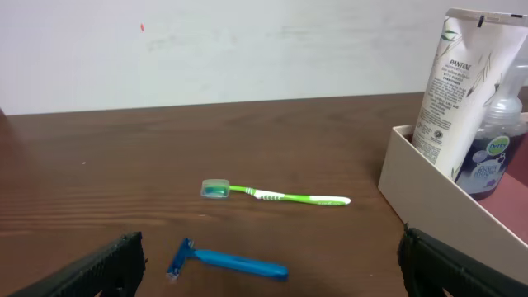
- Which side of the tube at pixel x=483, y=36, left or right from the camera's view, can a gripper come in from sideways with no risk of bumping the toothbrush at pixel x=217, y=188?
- right
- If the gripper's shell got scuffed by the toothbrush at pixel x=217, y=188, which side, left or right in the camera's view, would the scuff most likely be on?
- left
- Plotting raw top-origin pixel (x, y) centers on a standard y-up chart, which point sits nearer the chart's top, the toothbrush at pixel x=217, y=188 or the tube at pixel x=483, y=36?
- the toothbrush
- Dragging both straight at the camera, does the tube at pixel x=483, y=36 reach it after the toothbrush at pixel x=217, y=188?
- no
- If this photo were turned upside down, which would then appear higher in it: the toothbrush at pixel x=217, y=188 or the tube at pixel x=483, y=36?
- the toothbrush
